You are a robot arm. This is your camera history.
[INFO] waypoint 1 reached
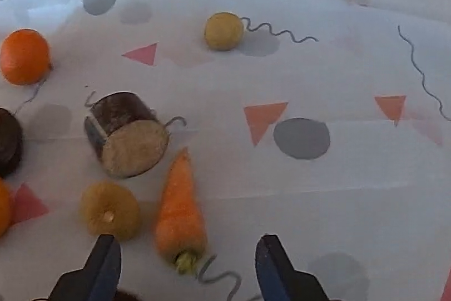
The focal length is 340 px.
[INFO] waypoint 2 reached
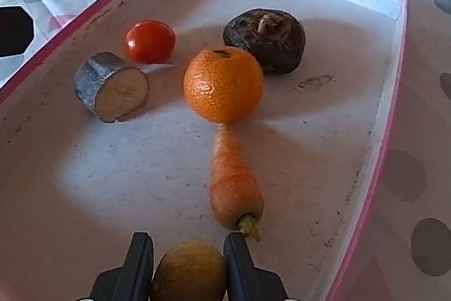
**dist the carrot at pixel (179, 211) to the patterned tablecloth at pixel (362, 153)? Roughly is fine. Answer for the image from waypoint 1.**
10 centimetres

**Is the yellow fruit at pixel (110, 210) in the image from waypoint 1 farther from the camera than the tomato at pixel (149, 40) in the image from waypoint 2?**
No

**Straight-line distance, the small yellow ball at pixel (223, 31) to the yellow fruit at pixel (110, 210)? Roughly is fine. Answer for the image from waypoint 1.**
14 centimetres

